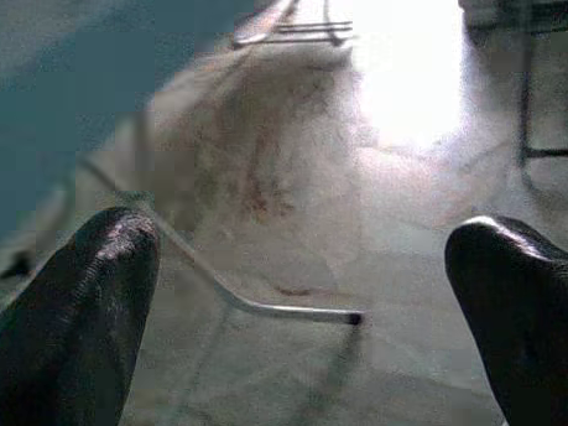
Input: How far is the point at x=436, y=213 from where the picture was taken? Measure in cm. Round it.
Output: 108 cm
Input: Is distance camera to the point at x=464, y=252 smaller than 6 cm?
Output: No
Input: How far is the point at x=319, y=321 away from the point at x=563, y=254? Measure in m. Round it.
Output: 0.83 m
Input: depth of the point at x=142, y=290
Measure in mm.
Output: 90 mm
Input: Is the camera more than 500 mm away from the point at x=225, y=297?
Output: Yes
